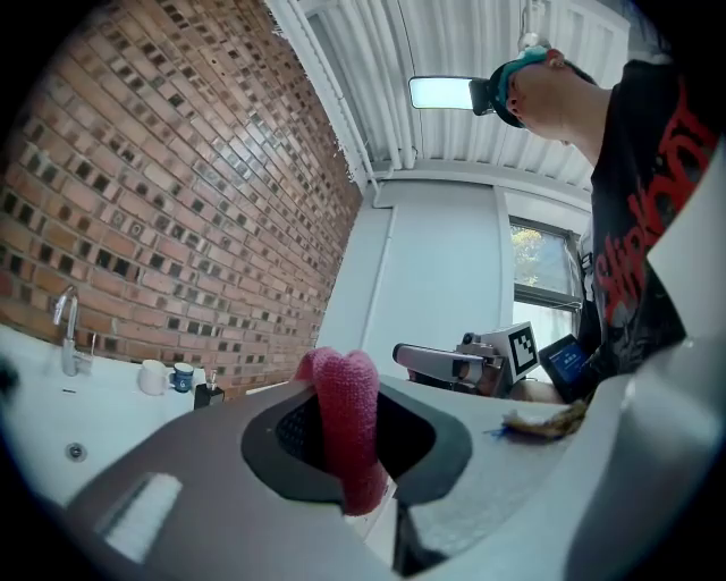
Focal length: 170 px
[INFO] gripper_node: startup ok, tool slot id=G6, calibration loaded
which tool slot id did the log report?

G6

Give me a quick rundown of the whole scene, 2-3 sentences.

The view is a fisheye shot of a room with a brick wall, a white sink with a metal faucet, and a couple of mugs beside it. A person in a black shirt with red lettering stands on the right, wearing something on their head, near a window. A gripper is in the foreground, and another device with a black-and-white marker is behind it.

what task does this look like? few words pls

Handling a cloth near a sink, probably wiping

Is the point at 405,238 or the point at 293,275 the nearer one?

The point at 293,275.

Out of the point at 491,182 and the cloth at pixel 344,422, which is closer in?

The cloth at pixel 344,422.

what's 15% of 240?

36

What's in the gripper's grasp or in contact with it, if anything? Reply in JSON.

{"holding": "pink cloth"}

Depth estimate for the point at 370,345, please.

1.234 m.

